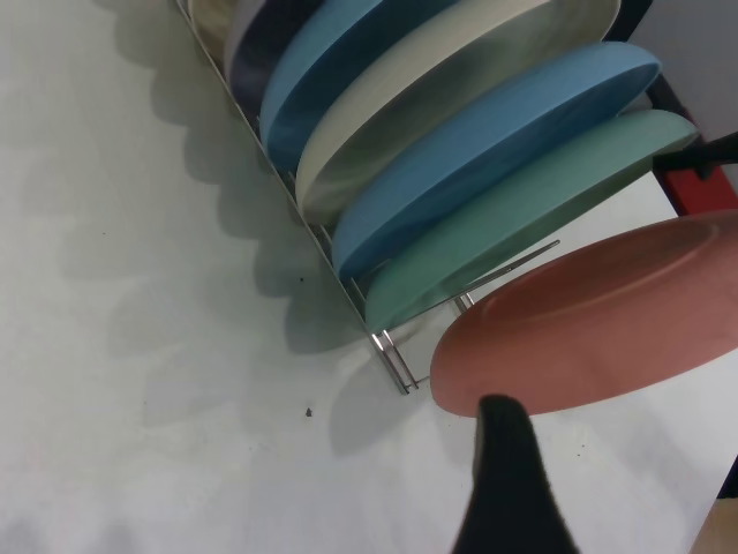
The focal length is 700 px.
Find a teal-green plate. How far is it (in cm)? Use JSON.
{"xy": [574, 178], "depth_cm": 28.3}
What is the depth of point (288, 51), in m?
0.32
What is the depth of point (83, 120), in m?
0.37
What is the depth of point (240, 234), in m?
0.40
